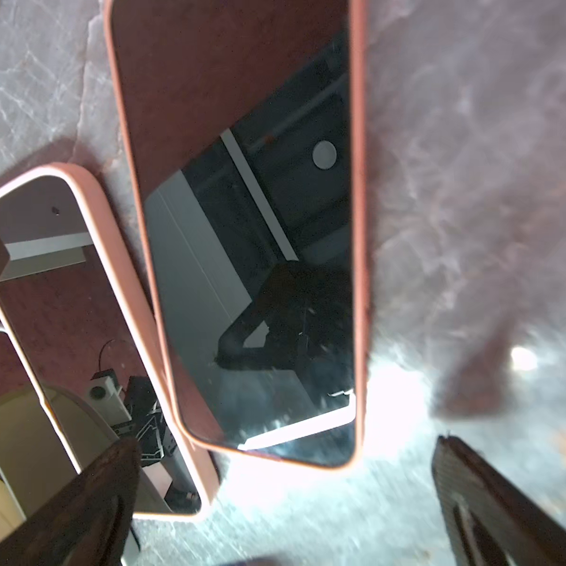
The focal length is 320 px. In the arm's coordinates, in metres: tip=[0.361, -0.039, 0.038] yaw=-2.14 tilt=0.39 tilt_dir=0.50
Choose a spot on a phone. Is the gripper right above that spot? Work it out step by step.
Phone: at (238, 79)
Where the gripper would land: (305, 410)
Error right in the image ≈ -0.022 m
Error up in the image ≈ 0.101 m
Image right, in the arm's axes = (cos(yaw), sin(yaw)) = (cos(-2.14), sin(-2.14)) = (-0.539, -0.842)
Image up, in the arm's axes = (-sin(yaw), cos(yaw)) = (0.842, -0.539)
Move = error right * image right + error up * image up = -0.022 * (-0.539, -0.842) + 0.101 * (0.842, -0.539) = (0.097, -0.036) m
New position = tip + move = (0.361, -0.039) + (0.097, -0.036) = (0.458, -0.075) m
Distance to move = sqrt(0.097^2 + (-0.036)^2) = 0.103 m
Lined up (within 0.02 m)? 0.103 >= 0.02, so no
